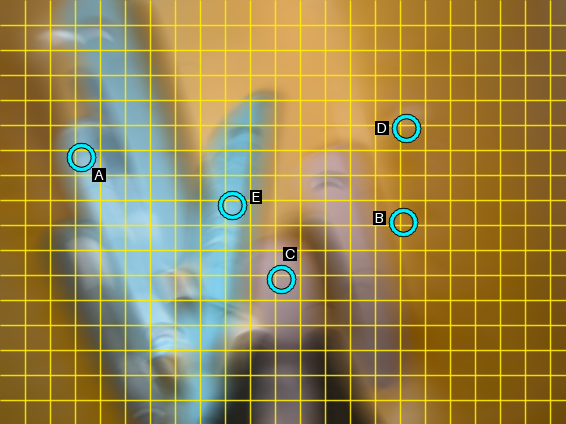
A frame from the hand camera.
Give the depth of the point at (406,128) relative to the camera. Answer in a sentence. That's 7.7 centimeters.
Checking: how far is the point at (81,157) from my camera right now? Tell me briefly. Somewhere near 9.1 centimeters.
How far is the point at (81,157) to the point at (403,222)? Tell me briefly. Straight line: 12.7 centimeters.
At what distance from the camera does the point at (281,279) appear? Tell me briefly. About 8.1 centimeters.
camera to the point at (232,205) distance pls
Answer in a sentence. The camera is 9.6 centimeters from the point at (232,205).
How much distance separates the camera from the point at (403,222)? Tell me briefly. About 9.4 centimeters.
